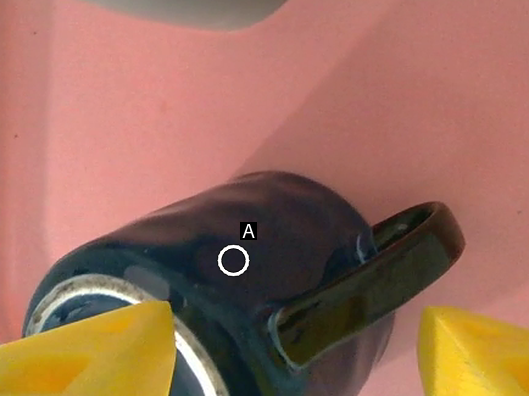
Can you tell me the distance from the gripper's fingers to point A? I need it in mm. 28 mm
